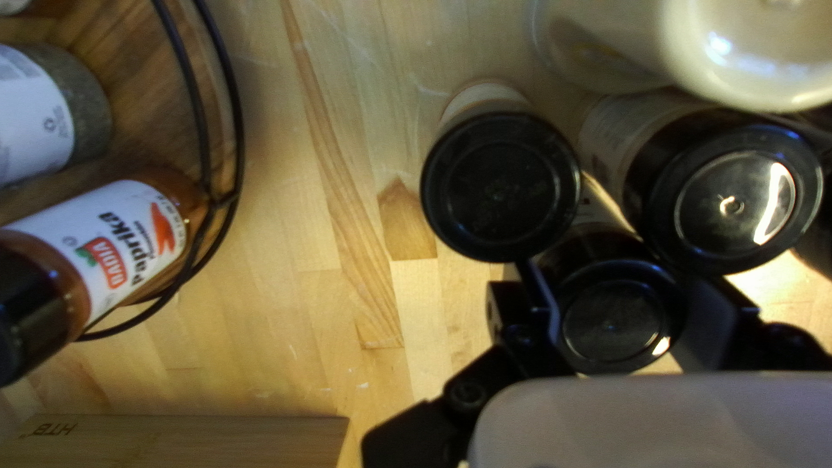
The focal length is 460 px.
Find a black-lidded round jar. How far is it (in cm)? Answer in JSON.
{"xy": [501, 177], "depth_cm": 12.4}
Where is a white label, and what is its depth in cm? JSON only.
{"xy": [117, 231], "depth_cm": 17.2}
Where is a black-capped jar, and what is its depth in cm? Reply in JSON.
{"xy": [619, 296], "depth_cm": 13.4}
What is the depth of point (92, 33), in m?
0.197
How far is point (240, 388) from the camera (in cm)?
31.3
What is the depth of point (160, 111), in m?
0.209
